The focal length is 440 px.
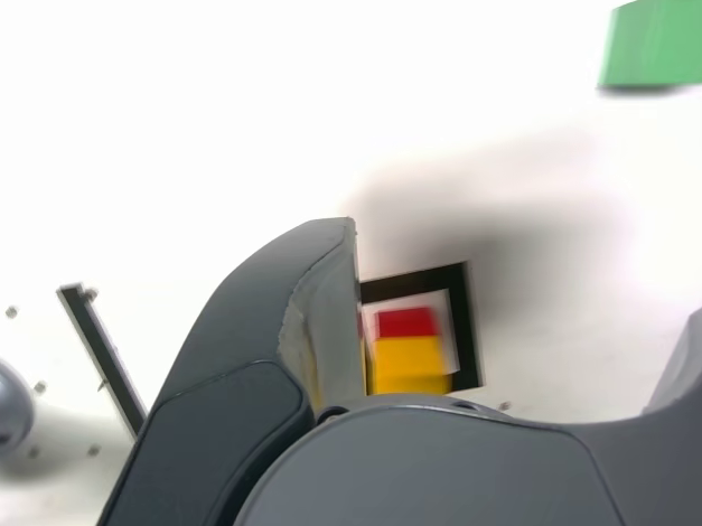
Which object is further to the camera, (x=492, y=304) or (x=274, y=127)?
(x=492, y=304)

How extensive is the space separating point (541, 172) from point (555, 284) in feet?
0.264

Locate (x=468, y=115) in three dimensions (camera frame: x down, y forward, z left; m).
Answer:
(-0.089, 0.264, -0.071)

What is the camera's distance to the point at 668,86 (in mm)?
256

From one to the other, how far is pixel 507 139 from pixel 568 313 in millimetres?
134

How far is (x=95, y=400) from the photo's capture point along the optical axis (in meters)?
0.343

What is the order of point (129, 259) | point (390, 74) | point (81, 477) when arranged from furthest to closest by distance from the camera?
point (81, 477) → point (129, 259) → point (390, 74)

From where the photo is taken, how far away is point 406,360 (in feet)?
0.848

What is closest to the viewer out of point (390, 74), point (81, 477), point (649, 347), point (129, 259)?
point (390, 74)

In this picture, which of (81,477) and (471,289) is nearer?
(471,289)

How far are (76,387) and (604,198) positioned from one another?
16.07 inches

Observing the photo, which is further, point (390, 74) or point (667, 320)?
point (667, 320)

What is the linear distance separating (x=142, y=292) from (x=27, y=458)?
0.656 ft

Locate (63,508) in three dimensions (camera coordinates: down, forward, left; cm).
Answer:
(22.0, 38.8, 25.8)

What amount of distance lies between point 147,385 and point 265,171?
19.5 centimetres

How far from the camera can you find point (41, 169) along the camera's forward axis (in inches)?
10.95

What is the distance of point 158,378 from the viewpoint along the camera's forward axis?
33.5cm

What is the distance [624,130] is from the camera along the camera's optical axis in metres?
0.266

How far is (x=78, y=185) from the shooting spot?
0.282 m

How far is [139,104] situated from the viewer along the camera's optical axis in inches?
10.37

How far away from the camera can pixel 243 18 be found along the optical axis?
0.246 m

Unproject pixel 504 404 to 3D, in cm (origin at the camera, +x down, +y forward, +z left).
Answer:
(11.1, 34.1, -12.0)

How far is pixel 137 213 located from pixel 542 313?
0.945 feet
